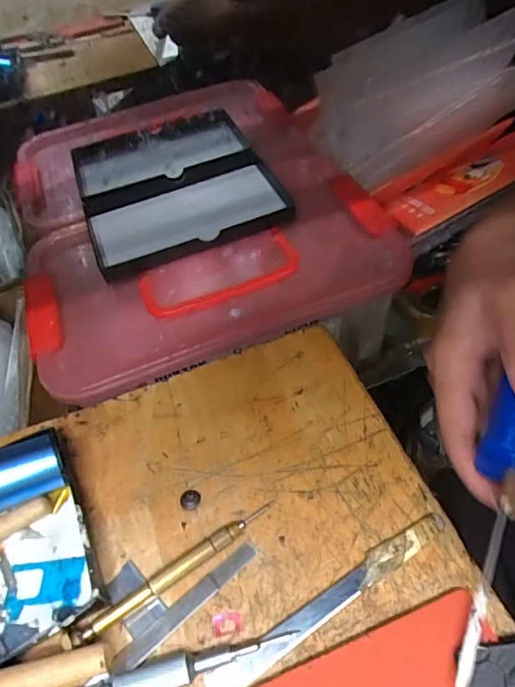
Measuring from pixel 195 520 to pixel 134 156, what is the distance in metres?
0.384

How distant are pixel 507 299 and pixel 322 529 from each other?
0.490 feet

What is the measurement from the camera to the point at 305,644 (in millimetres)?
202

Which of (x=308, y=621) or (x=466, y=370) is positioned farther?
(x=466, y=370)

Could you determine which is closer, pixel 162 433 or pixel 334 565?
pixel 334 565

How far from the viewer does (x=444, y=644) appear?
190mm

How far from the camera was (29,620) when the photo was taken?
0.711 feet

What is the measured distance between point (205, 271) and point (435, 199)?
0.782 feet

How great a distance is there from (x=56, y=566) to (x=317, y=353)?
0.187 meters

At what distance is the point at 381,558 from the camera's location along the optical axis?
0.216 meters

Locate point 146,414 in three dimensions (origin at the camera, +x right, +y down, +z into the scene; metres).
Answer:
(-0.067, 0.043, 0.284)

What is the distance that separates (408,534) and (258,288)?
0.738ft

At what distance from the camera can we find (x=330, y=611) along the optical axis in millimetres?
207

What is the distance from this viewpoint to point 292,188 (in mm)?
456

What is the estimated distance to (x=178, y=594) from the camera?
0.220 metres

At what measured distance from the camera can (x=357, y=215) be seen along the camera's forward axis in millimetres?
424

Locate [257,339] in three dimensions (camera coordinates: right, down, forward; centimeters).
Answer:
(0.0, -0.3, 35.8)

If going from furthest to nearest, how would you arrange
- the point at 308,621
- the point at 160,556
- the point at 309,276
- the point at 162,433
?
the point at 309,276, the point at 162,433, the point at 160,556, the point at 308,621

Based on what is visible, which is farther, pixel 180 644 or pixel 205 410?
pixel 205 410

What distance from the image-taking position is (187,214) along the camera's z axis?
430 mm

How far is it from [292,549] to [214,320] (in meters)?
0.199

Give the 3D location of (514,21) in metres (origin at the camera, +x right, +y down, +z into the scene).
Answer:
(0.231, -0.289, 0.420)

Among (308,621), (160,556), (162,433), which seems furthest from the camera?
(162,433)
